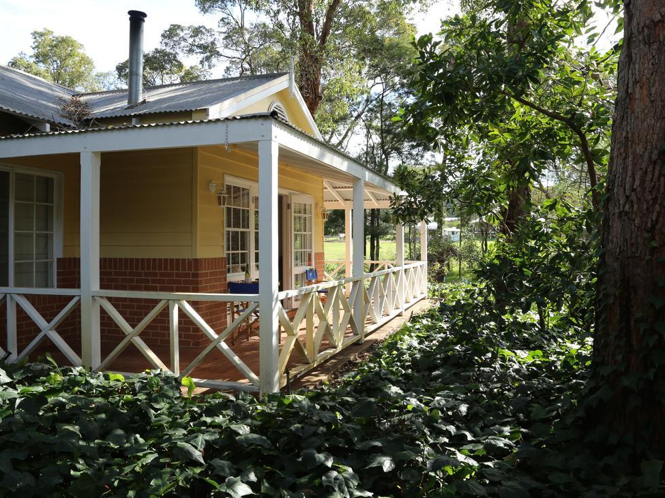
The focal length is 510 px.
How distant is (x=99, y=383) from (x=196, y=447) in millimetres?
1501

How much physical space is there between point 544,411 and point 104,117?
6473mm

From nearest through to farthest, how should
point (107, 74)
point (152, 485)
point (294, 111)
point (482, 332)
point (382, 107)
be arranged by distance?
point (152, 485)
point (482, 332)
point (294, 111)
point (382, 107)
point (107, 74)

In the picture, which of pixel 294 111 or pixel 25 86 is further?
pixel 294 111

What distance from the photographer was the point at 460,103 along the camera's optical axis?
468cm

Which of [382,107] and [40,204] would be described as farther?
[382,107]

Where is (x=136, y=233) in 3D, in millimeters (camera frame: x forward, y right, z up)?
(6889, -2643, 211)

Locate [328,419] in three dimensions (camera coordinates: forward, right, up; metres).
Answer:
(2.99, -0.02, -1.00)

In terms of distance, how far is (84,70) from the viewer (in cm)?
2955

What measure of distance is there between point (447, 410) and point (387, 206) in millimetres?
9518

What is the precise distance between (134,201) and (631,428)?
6.15 m

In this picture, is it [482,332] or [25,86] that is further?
[25,86]

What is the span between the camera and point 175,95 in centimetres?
815

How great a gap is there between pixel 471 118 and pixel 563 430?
9.98 ft

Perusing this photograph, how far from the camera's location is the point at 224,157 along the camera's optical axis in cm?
716

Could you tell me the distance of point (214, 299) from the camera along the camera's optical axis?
4675 millimetres

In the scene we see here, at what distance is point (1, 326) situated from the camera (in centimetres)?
617

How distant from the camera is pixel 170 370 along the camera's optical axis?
5.17 m

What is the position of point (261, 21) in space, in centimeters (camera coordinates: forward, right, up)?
(1756, -243, 781)

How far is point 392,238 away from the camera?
822 inches

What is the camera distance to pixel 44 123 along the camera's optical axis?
6.39 metres

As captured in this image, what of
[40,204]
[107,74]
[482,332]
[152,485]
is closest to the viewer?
[152,485]

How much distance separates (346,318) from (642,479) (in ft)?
14.0
